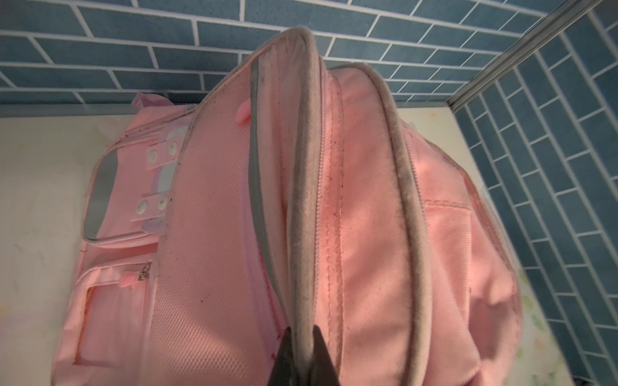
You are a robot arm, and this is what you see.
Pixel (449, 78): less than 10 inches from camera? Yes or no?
no

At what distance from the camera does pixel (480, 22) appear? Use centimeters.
42.9 centimeters

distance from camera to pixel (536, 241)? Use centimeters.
55.5 centimeters

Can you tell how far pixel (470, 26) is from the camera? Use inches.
17.0 inches

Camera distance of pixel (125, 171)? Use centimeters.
27.7 centimeters

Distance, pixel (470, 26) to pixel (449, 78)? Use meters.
0.151 meters

